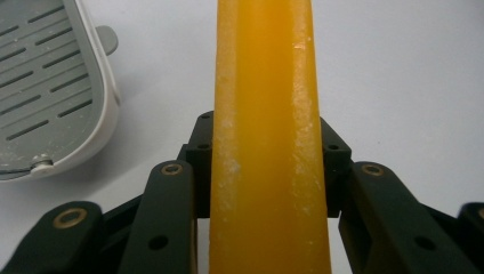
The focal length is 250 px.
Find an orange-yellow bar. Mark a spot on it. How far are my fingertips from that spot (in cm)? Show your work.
Where the fingertips would meet: at (253, 126), depth ≈ 10.8 cm
Orange-yellow bar: at (267, 214), depth ≈ 6.9 cm
Forward = object depth − fingertip depth = 6.9 − 10.8 = -3.9 cm
Right of the fingertips ≈ 0.2 cm
Down from the fingertips ≈ 2.6 cm
Distance = √(forward² + right² + down²) = √((-3.9)² + 0.2² + 2.6²) = 4.7 cm
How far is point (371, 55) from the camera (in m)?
0.241
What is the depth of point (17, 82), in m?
0.146
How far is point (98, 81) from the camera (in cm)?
13.0
